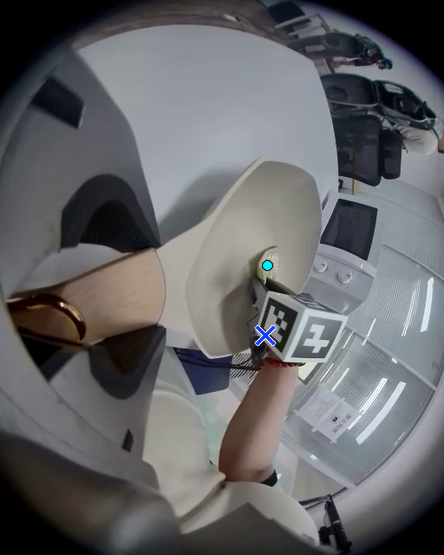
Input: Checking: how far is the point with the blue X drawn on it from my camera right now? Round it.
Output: That's 15 cm.
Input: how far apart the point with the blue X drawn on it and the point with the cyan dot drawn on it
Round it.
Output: Somewhere around 15 cm.
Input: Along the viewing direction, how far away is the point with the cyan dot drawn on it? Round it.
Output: Roughly 26 cm from the viewpoint.
